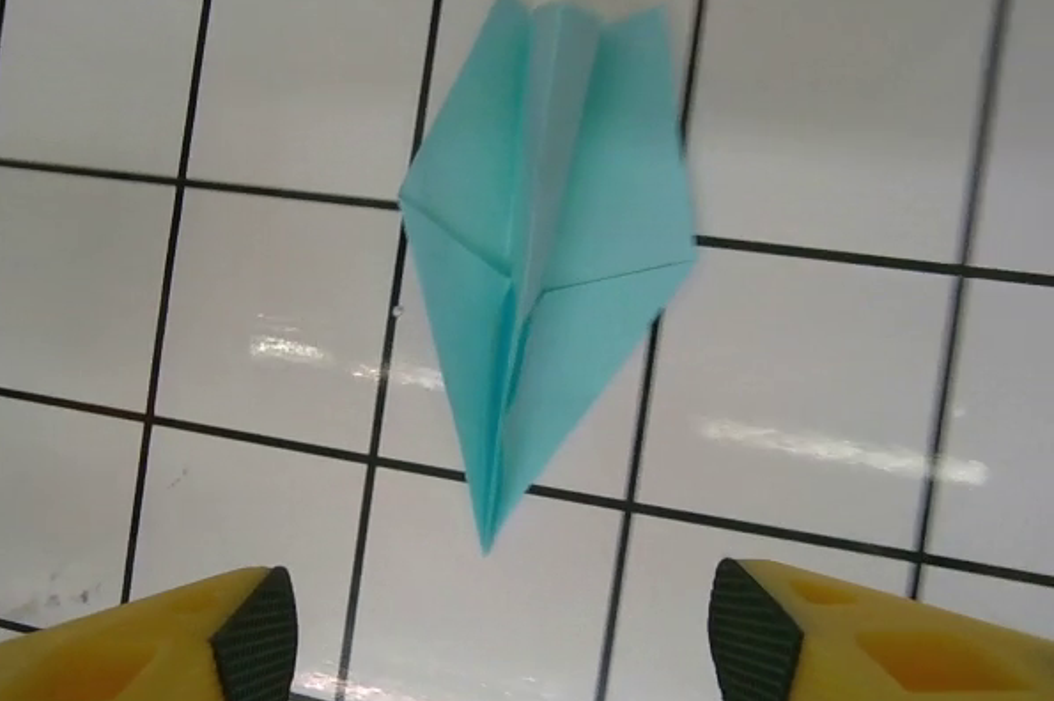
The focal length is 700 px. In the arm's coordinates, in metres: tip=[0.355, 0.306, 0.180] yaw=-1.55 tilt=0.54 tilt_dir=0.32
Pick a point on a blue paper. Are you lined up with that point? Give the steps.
Blue paper: at (548, 211)
Going straight down, the gripper lands at: (581, 457)
Error right in the image ≈ -0.007 m
Error up in the image ≈ 0.089 m
Image right, in the arm's axes = (cos(yaw), sin(yaw)) = (cos(-1.55), sin(-1.55)) = (0.021, -1.000)
Image up, in the arm's axes = (-sin(yaw), cos(yaw)) = (1.000, 0.021)
Move = error right · image right + error up · image up = -0.007 · (0.021, -1.000) + 0.089 · (1.000, 0.021) = (0.089, 0.009) m
Target = tip + move = (0.355, 0.306) + (0.089, 0.009) = (0.444, 0.315) m
Distance to move = √(0.089² + 0.009²) = 0.089 m
Lined up (within 0.02 m)? 0.089 ≥ 0.02, so no
